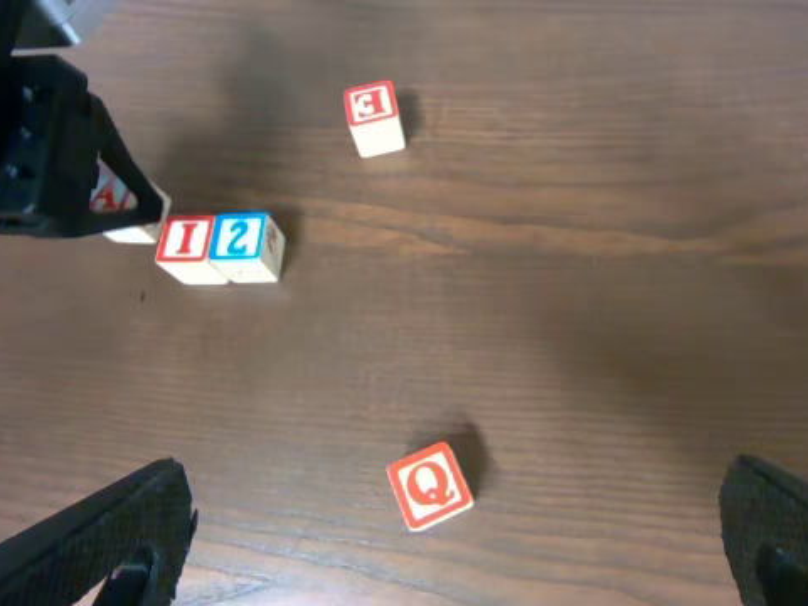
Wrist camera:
Operator: After rotating the image 180 degrees, would the pale block near column 180, row 258 be shown lower than the cube near column 372, row 110?
Robot: No.
Operator: To approach the pale block near column 180, row 258 from the side away from the cube near column 372, row 110, do I come in from the right or left, in the camera view?
Robot: Left.
Operator: If the pale block near column 180, row 258 were pushed directly toward the centre of the photo, which way would it move in the image, left or right?
Robot: Right.
